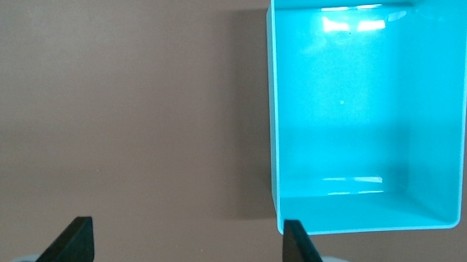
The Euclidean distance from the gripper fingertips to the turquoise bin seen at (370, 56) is 43.6 cm.
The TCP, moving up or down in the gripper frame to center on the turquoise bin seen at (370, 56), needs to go 10.0 cm up.
